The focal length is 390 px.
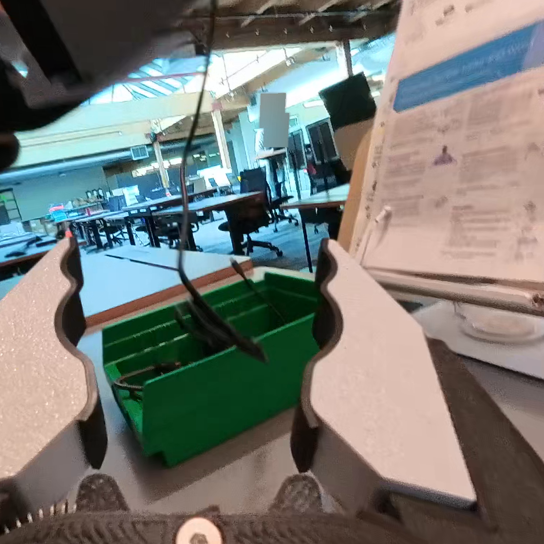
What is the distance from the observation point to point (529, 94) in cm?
45.1

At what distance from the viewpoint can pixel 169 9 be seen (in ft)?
0.663

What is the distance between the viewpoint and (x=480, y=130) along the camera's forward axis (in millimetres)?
481

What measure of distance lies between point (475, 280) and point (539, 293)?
60 millimetres

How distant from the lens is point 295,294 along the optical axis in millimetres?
598

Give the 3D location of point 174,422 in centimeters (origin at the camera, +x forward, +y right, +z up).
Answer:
(36.6, -9.8, -14.5)

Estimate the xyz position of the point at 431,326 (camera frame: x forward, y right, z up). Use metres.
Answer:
(0.601, 0.211, -0.076)

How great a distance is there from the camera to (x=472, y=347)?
52.9 cm

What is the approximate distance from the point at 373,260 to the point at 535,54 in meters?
0.260

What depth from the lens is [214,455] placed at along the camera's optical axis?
1.292ft

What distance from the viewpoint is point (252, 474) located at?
1.200 ft

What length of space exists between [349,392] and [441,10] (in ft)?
2.087

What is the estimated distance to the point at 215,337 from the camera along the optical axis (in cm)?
53.7

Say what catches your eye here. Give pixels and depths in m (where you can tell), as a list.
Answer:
- hub [106, 6]: 0.161 m
- green plastic bin [217, 405]: 0.392 m
- thin black cable [185, 195]
